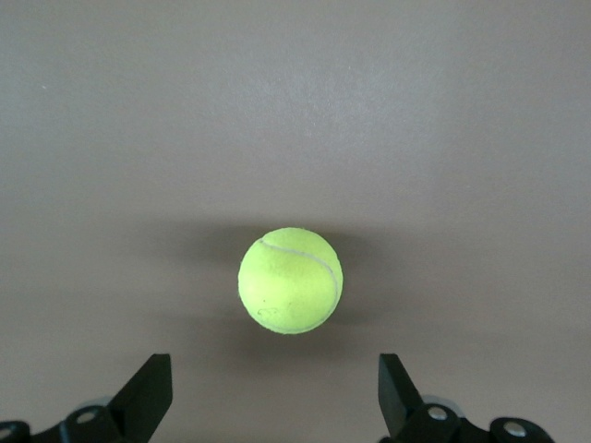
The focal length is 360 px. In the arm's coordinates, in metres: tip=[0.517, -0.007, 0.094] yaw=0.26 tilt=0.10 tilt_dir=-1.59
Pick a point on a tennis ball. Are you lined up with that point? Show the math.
Tennis ball: at (290, 276)
Going straight down, the gripper lands at: (283, 314)
Gap right in the picture ≈ 0.005 m
Gap up in the picture ≈ 0.023 m
Picture right, in the arm's axes = (cos(yaw), sin(yaw)) = (cos(0.26), sin(0.26)) = (0.966, 0.257)
Picture up, in the arm's axes = (-sin(yaw), cos(yaw)) = (-0.257, 0.966)
Move = gap right * picture right + gap up * picture up = 0.005 * (0.966, 0.257) + 0.023 * (-0.257, 0.966) = (-0.001, 0.024) m
Goal = tip + move = (0.517, -0.007) + (-0.001, 0.024) = (0.516, 0.017) m
Distance to move = sqrt((-0.001)^2 + 0.024^2) = 0.024 m
Lined up (within 0.02 m)? 0.024 >= 0.02, so no
